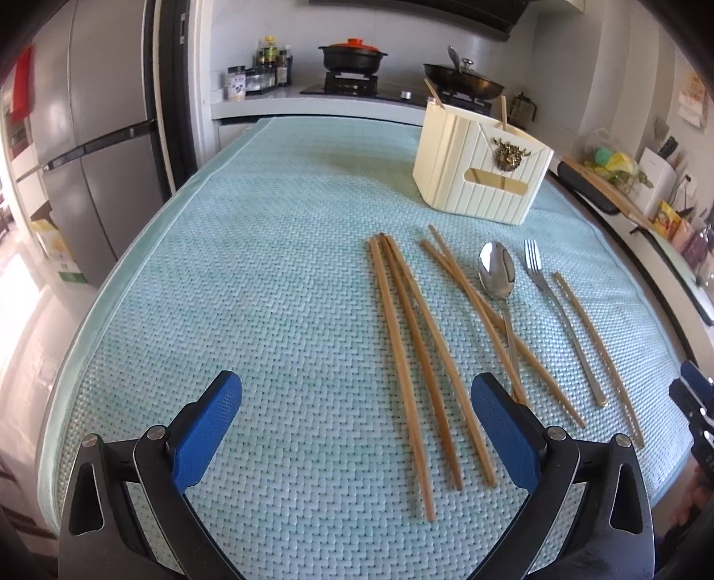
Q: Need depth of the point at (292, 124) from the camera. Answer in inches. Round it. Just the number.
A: 22
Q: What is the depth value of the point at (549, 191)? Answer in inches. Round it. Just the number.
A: 19
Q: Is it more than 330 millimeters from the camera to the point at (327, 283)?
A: No.
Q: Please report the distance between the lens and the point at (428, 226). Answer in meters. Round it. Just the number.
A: 0.28
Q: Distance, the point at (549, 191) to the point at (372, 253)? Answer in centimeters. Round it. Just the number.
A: 54
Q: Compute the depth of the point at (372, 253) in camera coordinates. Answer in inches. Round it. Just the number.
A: 10
